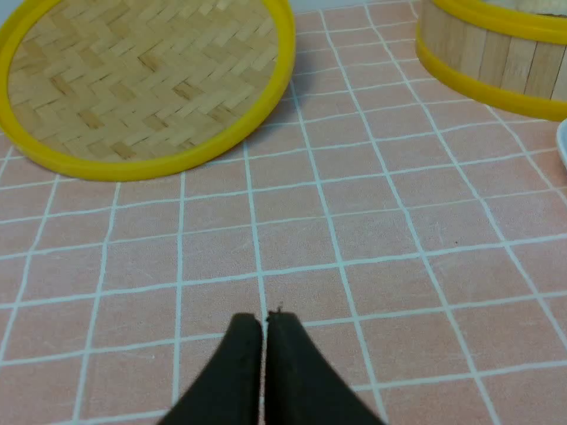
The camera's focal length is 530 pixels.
### I'd like the distance from the camera to the point @ (x=373, y=247).
12.6 in.

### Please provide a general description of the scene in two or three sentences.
The photo shows a pinkish tiled surface with a grid of pale lines. A round woven item with a bright rim lies at the upper left, and part of a rounded wooden-looking container is visible at the upper right. The dark tips of a gripper extend into view at the bottom, and the edge of a pale object appears at the right.

### Along the viewing direction, how far away is pixel (x=238, y=186)?
14.6 in.

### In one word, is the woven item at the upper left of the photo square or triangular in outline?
Round

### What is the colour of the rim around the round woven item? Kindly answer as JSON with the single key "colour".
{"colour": "yellow"}

